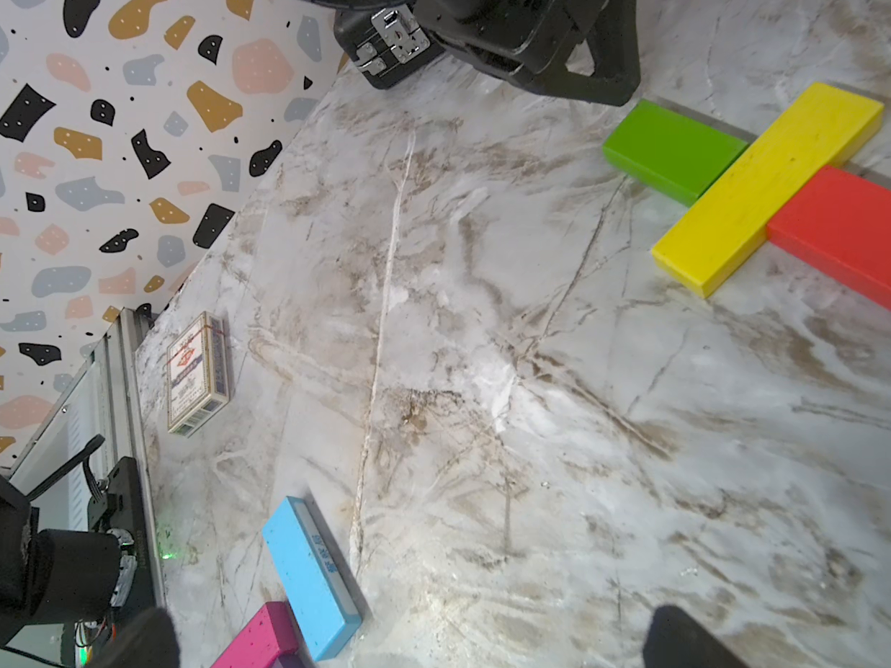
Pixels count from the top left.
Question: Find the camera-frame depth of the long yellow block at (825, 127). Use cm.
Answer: Around 19.4 cm.

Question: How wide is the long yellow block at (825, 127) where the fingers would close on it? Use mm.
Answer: Close to 27 mm.

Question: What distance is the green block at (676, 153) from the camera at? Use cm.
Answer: I'd estimate 22.8 cm.

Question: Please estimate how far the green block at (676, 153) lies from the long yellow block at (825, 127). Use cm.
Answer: ~5.3 cm

